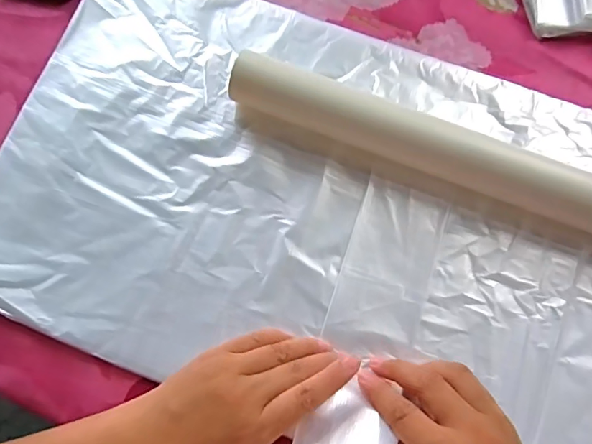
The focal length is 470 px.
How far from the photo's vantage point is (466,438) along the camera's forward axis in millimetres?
252

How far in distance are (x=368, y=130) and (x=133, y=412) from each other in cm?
24.8

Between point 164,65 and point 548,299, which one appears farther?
point 164,65

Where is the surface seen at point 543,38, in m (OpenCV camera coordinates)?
(0.206, -0.152, 0.387)

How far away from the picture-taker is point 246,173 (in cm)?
35.9

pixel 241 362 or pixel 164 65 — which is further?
pixel 164 65

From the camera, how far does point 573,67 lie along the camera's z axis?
0.379 meters

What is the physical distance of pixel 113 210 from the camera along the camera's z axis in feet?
1.154

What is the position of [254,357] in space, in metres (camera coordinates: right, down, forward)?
(-0.025, 0.083, 0.289)

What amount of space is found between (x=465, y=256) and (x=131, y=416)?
0.805 ft

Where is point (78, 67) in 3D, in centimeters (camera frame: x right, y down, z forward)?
(-17.6, -12.5, 38.2)

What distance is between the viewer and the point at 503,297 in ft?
1.089

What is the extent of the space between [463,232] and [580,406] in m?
0.137

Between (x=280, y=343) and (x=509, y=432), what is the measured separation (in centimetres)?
14.2

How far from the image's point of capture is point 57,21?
39.6 cm

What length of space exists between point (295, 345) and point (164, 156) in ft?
0.576

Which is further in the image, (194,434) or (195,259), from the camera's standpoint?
(195,259)

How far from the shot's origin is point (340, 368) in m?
0.284

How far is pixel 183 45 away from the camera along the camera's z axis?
38.7 cm

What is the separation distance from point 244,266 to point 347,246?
0.249 ft

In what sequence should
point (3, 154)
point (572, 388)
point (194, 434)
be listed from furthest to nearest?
point (3, 154)
point (572, 388)
point (194, 434)

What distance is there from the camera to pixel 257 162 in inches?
14.24

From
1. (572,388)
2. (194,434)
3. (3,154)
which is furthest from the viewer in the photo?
(3,154)
